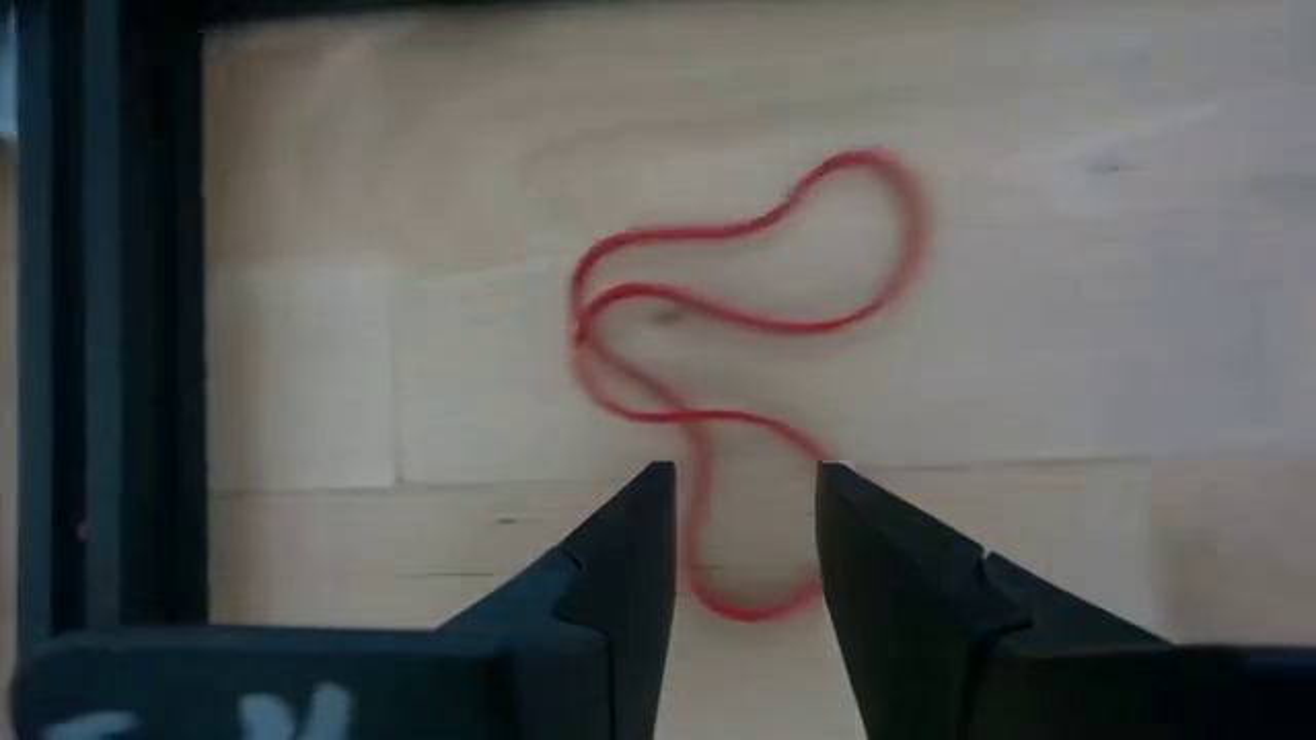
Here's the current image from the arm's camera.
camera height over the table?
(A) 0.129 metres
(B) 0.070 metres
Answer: A
